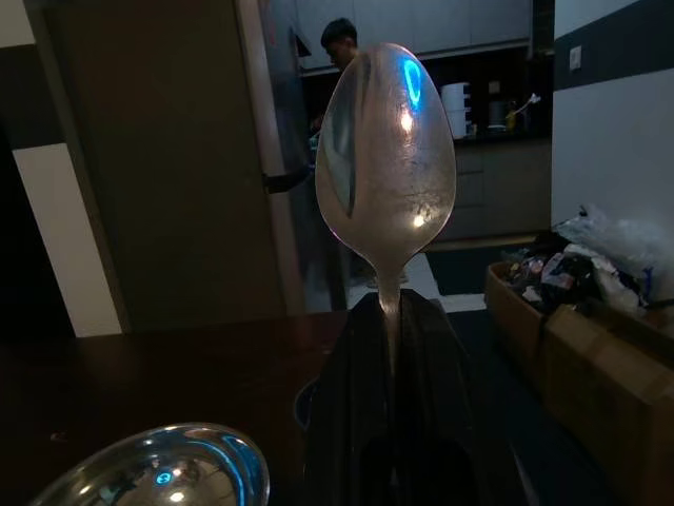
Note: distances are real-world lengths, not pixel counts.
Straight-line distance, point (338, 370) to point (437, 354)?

My estimate is 0.018 m.

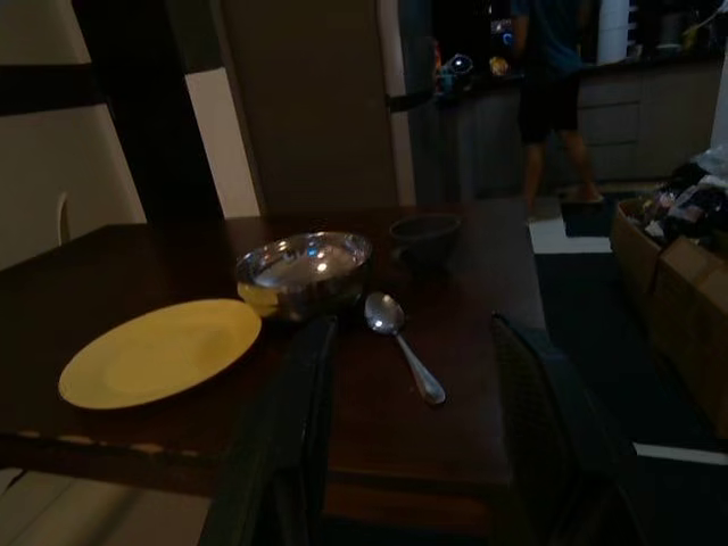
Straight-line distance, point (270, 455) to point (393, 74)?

My estimate is 1.267 m.

